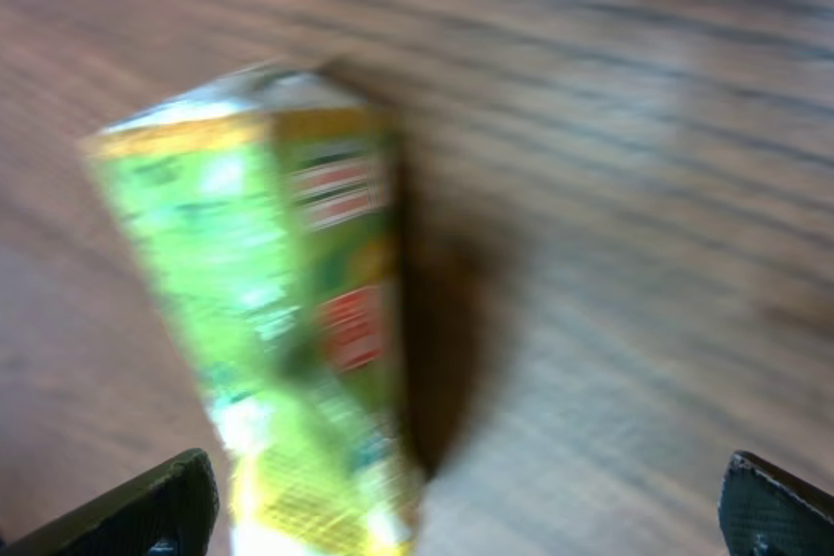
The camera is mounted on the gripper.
For the TCP to aim directly at the green packet, the required in-plane correction is 4.2 centimeters left and 5.0 centimeters up.
Moving straight along its axis, the tool tip reaches the level of the green packet after 2.7 centimeters.
